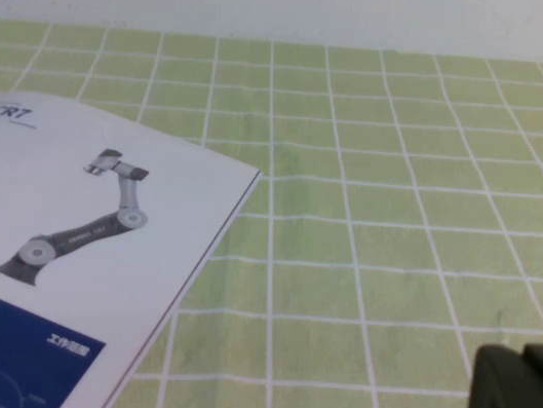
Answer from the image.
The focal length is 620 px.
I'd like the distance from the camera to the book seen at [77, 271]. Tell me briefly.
Depth: 32.3 cm.
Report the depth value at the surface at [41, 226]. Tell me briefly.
Looks like 34.6 cm.
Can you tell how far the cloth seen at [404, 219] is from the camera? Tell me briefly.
Roughly 38.6 cm.
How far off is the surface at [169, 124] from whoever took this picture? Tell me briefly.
The surface at [169, 124] sits about 44.5 cm away.
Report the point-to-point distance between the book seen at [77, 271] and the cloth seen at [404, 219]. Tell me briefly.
Somewhere around 19.5 cm.
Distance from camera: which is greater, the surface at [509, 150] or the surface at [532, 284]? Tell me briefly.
My answer is the surface at [509, 150].
